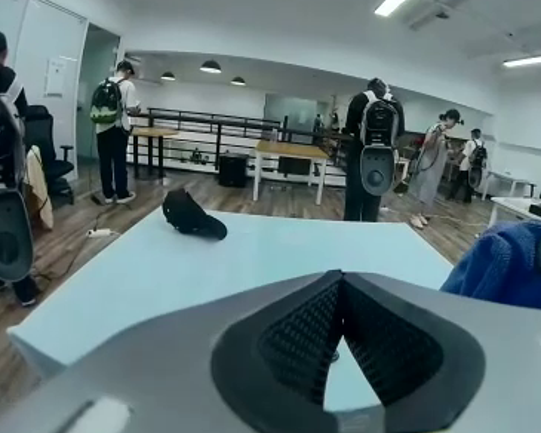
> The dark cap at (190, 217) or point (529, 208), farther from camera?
Point (529, 208) is farther.
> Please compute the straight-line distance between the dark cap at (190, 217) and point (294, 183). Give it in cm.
332.4 centimeters or so.
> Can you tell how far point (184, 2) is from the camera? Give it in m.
Looks like 2.799 meters.
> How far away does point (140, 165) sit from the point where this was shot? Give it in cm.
Close to 413.5 centimeters.
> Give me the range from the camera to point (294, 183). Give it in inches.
157.0 inches, roughly.
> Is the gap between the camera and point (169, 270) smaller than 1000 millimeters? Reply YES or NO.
YES
